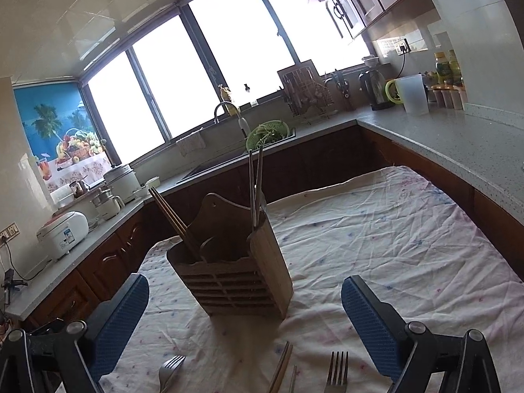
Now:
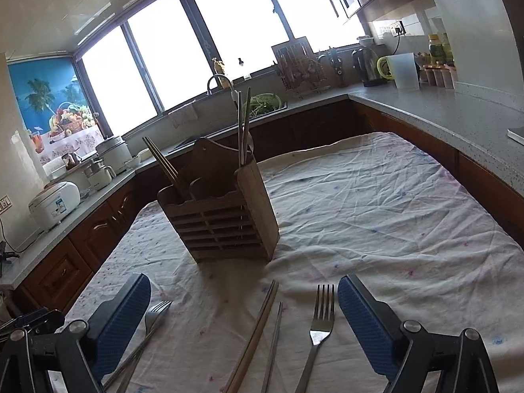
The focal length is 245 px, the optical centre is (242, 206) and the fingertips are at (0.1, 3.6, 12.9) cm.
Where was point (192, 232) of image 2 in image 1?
[204, 290]
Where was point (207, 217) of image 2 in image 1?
[220, 279]
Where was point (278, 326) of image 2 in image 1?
[292, 390]
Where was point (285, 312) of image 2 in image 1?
[299, 376]
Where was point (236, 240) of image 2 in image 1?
[249, 300]
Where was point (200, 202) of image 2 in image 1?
[211, 265]
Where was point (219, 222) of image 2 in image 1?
[232, 284]
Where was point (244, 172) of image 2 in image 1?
[257, 236]
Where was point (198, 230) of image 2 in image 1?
[210, 289]
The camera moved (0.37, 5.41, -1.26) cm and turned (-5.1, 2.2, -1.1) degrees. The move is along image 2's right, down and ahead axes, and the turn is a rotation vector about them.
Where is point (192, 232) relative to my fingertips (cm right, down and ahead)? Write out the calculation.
Match in image 1: (204, 290)
Lens distortion: too large to triangulate
Depth: about 37.8 cm
Right of the camera: about -8.0 cm
Down from the camera: about 4.1 cm
Offset = (right, down, depth) - fingertips = (-8.0, 4.1, 37.8) - (0.1, 3.6, 12.9) = (-8.1, 0.5, 24.9) cm
Between the fingers? no
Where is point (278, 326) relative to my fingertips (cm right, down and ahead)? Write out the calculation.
Match in image 1: (292, 390)
Lens distortion: too large to triangulate
Depth: about 24.2 cm
Right of the camera: about 3.8 cm
Down from the camera: about 13.0 cm
Offset = (right, down, depth) - fingertips = (3.8, 13.0, 24.2) - (0.1, 3.6, 12.9) = (3.7, 9.4, 11.3) cm
Between the fingers? no
